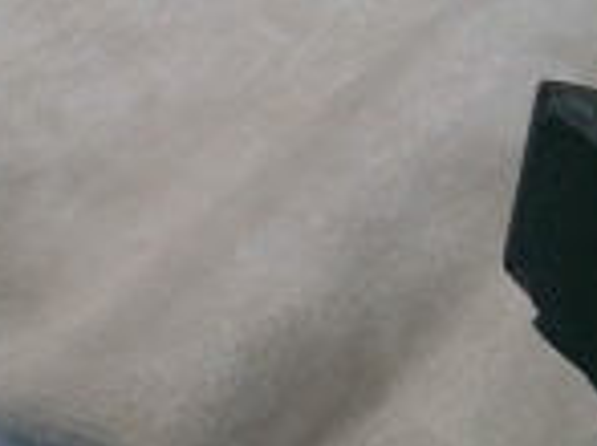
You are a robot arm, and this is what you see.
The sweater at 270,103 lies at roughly 17.2 centimeters from the camera.
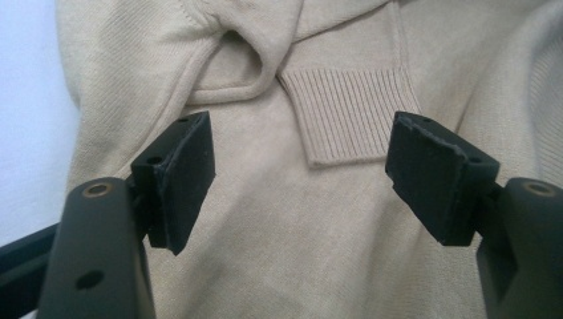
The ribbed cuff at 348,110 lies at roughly 16.4 centimeters from the camera.
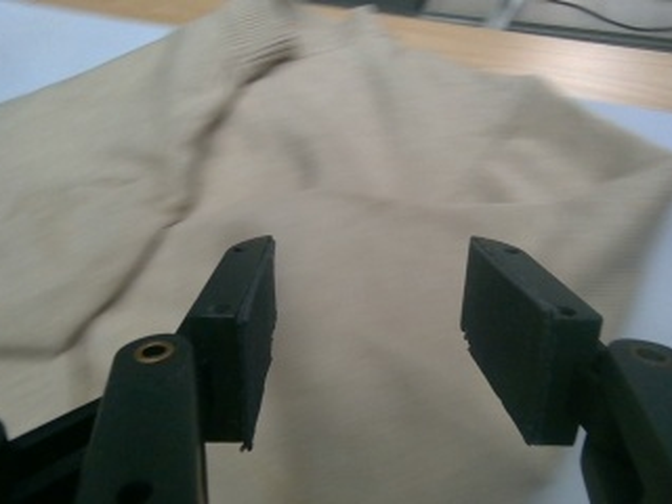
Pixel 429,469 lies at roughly 15.1 centimeters from the camera.
